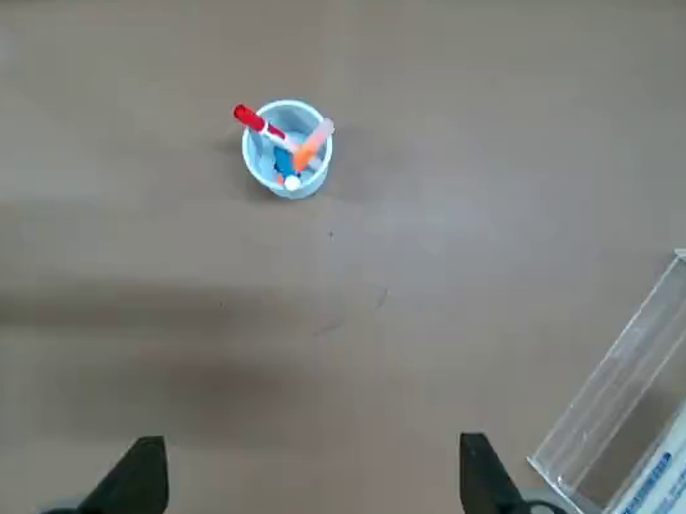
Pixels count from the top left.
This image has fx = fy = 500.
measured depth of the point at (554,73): 23 inches
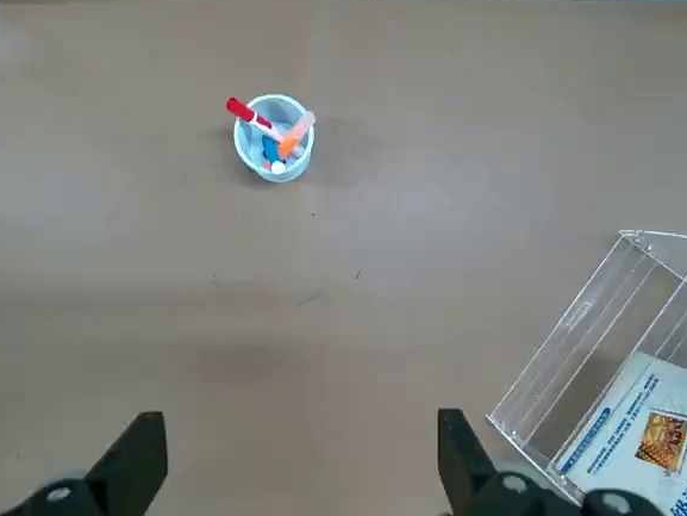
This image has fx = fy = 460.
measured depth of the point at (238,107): 19 inches
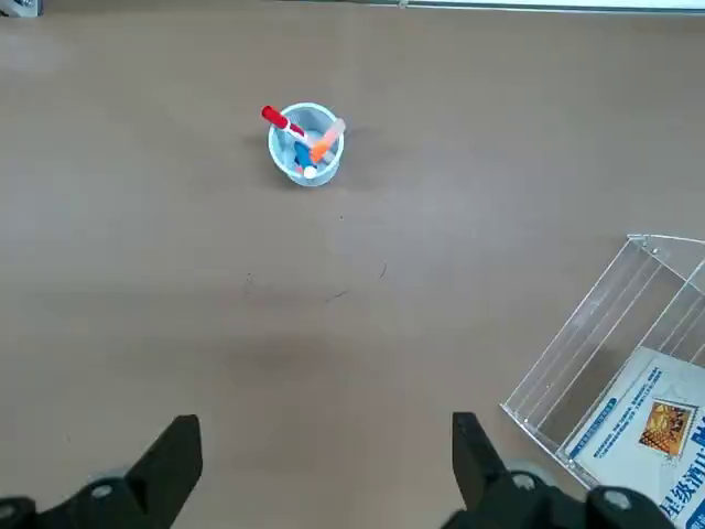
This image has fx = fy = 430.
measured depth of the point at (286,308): 24 inches
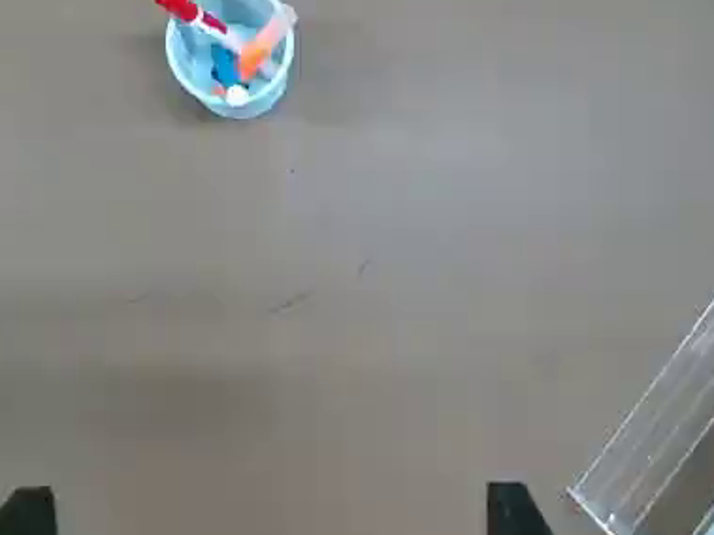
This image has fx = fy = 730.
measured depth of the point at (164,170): 24 inches
